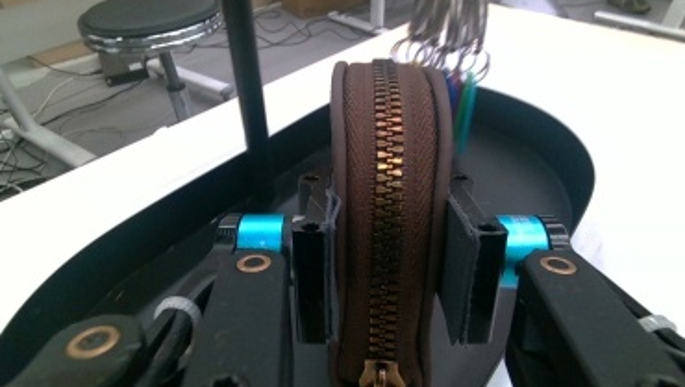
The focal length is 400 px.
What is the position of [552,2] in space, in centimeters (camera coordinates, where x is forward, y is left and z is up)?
(168.5, -88.7, 80.6)

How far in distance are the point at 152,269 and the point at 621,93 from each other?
0.359 metres

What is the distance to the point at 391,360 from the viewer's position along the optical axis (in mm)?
95

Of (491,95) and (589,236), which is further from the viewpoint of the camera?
(491,95)

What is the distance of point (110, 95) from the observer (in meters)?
1.695

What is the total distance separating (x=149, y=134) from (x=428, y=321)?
1.562 m

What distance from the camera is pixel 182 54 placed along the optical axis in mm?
1962

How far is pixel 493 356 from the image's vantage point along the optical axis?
14.1 cm

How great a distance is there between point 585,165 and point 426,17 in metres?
0.112

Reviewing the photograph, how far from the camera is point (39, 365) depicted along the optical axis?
5.2cm

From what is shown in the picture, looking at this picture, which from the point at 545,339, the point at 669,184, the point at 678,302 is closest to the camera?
the point at 545,339

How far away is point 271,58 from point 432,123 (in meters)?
2.007

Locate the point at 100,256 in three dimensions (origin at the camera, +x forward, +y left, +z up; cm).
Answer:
(17.1, 10.3, -2.7)

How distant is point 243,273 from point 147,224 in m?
0.135

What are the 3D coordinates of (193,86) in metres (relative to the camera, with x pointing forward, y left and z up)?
(1.650, 0.609, 0.439)

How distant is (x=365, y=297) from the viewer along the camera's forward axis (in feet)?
0.309

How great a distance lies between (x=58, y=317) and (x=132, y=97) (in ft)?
5.796

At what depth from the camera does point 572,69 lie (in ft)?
1.162

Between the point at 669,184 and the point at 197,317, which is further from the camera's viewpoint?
the point at 669,184

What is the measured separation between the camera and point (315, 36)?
85.54 inches

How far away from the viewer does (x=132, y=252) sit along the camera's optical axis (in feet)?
0.599

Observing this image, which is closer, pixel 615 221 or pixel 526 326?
pixel 526 326

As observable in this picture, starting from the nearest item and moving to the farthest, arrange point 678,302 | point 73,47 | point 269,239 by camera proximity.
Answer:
point 269,239
point 678,302
point 73,47
